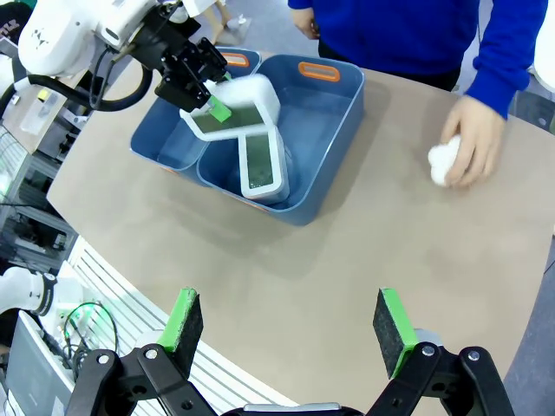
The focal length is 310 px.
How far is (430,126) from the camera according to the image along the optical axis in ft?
1.61

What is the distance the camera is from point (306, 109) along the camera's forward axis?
1.863 ft

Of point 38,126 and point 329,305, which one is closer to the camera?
point 329,305

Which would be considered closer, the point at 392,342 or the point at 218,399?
the point at 392,342

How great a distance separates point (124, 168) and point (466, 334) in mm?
775

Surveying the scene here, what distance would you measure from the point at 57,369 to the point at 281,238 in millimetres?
792

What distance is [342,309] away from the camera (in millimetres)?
444

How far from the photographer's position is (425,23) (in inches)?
18.30

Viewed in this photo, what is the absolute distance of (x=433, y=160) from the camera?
1.401ft

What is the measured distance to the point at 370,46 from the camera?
1.920 feet

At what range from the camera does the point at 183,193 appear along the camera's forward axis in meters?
0.61

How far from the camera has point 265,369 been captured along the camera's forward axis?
447 millimetres

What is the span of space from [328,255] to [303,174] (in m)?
0.14

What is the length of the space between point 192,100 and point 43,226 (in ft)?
7.11

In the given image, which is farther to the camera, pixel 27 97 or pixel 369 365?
pixel 27 97

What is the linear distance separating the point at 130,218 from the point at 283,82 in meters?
0.43

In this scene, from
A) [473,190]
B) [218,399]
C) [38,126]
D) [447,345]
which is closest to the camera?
[447,345]

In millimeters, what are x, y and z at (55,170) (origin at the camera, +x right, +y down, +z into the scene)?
(-1379, -273, 1587)

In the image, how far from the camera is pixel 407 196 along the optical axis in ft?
1.53

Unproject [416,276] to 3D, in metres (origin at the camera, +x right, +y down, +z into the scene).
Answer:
(0.203, 0.090, 0.425)

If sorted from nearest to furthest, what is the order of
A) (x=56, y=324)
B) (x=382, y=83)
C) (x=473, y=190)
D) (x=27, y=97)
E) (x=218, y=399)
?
(x=473, y=190) → (x=382, y=83) → (x=218, y=399) → (x=56, y=324) → (x=27, y=97)

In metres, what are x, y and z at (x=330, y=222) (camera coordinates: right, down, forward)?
(0.083, 0.012, 0.494)

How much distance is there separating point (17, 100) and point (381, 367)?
109.96 inches
